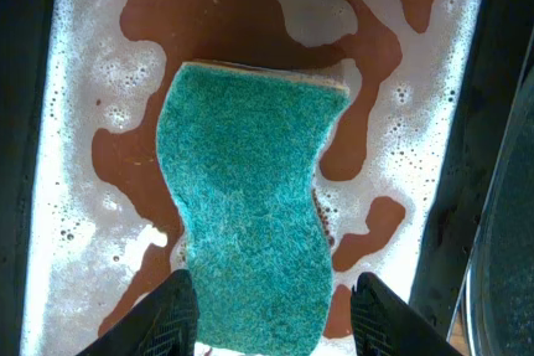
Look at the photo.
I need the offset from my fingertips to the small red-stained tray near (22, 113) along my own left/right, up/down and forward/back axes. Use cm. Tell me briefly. Move the gripper 10.4 cm to the left, 1.3 cm up and 8.4 cm forward.
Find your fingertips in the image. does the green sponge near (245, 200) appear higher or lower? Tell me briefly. The green sponge near (245, 200) is higher in the image.
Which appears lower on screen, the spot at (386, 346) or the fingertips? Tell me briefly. The spot at (386, 346) is lower in the photo.
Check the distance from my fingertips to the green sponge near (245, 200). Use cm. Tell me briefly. Close to 6.5 cm.
